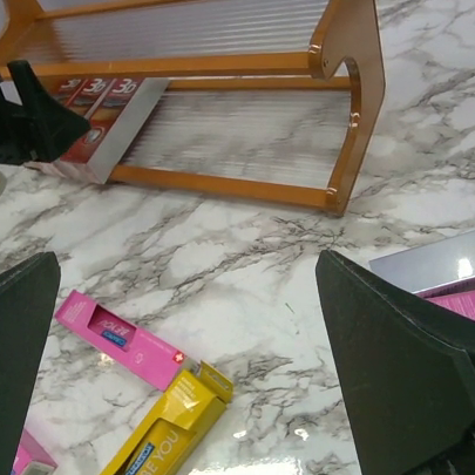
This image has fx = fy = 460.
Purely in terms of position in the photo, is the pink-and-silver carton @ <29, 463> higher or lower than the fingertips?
lower
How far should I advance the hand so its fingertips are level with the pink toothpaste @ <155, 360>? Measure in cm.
7.3
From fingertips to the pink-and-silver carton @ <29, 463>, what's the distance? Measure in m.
0.347
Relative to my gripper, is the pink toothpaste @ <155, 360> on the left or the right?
left
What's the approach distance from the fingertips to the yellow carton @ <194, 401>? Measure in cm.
3.4
